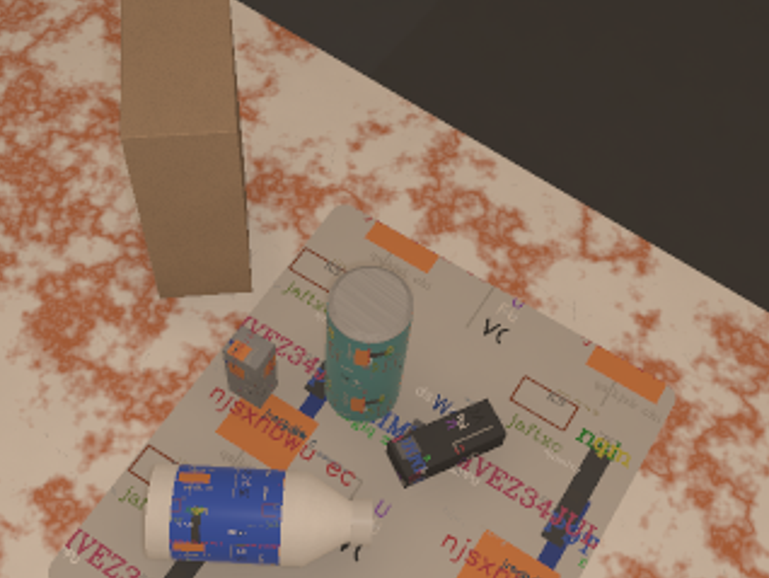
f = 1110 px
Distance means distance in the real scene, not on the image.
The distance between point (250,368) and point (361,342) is 9.8cm.
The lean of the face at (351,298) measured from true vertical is 90 degrees.
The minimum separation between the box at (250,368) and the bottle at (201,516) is 5.6cm.
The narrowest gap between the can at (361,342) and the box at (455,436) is 2.3cm.
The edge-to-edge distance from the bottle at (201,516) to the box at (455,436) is 2.9cm.
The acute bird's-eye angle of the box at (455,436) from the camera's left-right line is 26 degrees.
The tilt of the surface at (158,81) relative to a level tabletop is 0 degrees.
